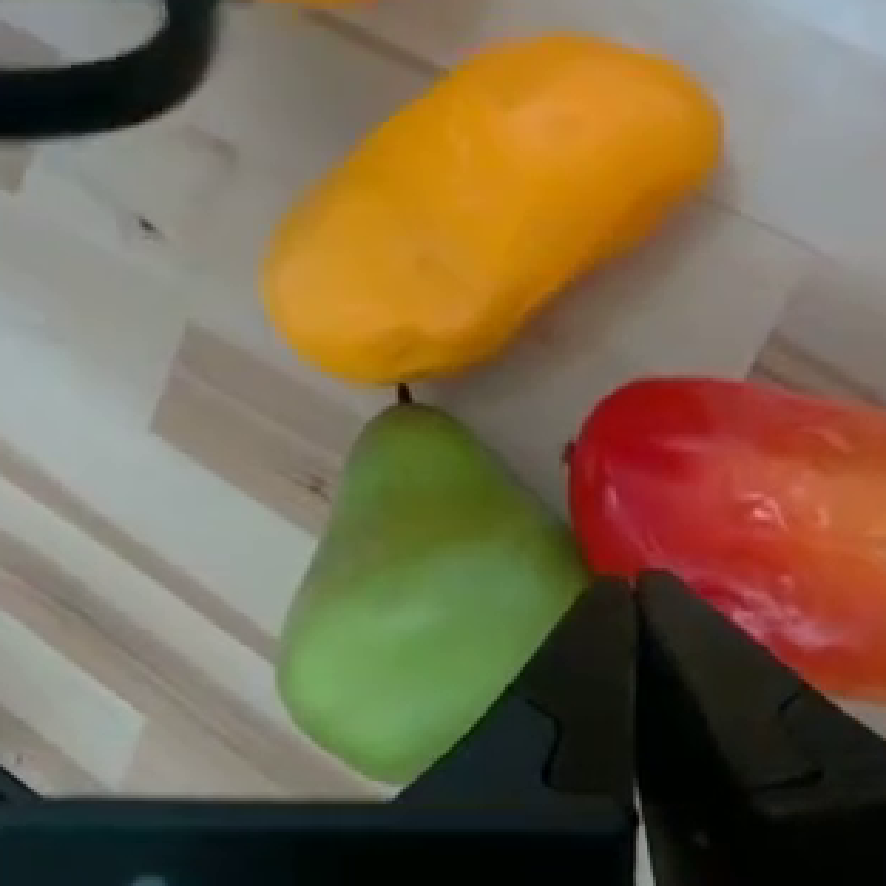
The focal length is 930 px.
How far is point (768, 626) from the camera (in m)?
0.173
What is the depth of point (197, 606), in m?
0.288
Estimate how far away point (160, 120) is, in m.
0.269
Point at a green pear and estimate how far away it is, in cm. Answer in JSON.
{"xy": [447, 577], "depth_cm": 19.3}
